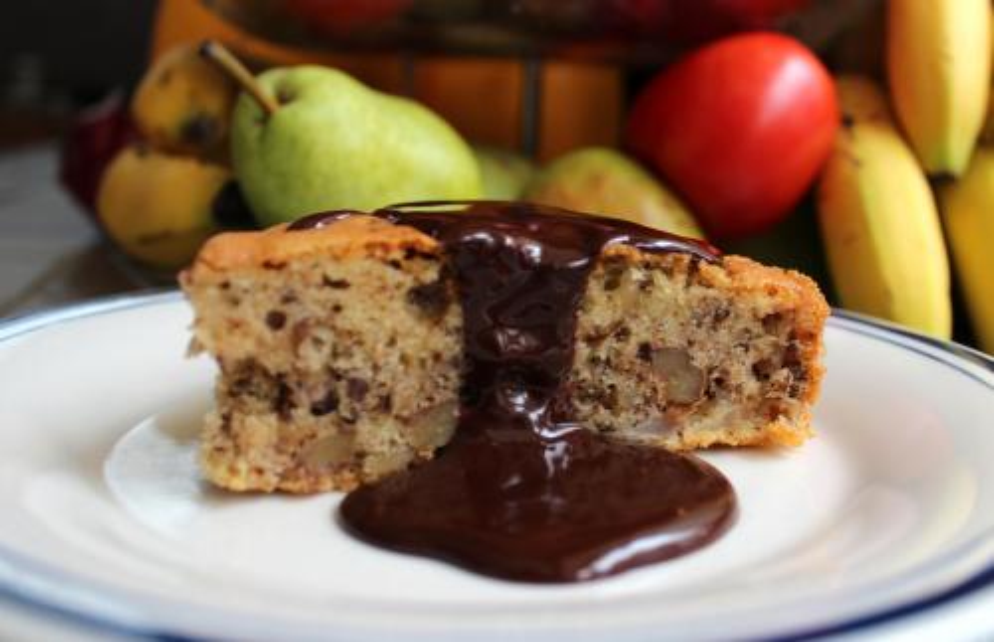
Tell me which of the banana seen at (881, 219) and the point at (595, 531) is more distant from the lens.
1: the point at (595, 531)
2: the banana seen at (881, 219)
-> 2
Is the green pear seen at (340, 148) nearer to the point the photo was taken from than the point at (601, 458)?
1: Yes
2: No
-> 2
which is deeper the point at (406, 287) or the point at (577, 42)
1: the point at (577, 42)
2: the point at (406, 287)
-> 1
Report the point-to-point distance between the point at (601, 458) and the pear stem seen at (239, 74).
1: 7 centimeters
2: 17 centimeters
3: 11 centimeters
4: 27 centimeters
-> 2
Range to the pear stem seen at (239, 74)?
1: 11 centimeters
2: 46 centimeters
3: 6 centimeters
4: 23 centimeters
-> 2
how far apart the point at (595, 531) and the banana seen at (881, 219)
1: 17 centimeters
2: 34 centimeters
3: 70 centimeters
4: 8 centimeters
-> 1
